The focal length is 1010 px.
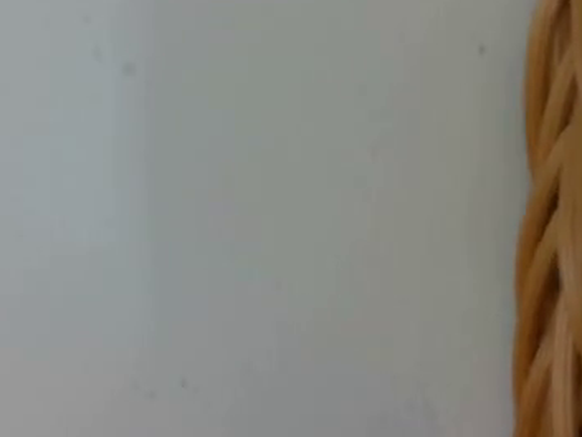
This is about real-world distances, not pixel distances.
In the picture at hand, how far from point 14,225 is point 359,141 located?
0.142 ft

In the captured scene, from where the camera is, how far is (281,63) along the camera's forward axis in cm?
12.2

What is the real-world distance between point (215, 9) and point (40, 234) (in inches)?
1.29

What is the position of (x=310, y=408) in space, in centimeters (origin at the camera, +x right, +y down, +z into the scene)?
(0.2, 2.4, 12.6)

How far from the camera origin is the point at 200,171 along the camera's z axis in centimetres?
11.9

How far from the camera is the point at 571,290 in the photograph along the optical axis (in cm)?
11.1

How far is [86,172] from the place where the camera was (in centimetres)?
11.4

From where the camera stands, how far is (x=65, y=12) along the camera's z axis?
11.2 cm

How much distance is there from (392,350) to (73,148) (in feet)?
0.157

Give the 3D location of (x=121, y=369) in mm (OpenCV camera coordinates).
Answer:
(-19, 17, 116)

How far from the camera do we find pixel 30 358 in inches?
4.40

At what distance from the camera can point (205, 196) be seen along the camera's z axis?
4.69 inches

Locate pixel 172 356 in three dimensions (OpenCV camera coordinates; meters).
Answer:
(-0.014, 0.016, 0.119)

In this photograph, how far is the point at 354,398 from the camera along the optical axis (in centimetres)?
12.8

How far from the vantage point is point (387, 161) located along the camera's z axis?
128 mm

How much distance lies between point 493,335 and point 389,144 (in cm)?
3.0

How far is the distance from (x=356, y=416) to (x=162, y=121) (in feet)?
0.147

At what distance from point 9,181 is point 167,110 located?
0.020m
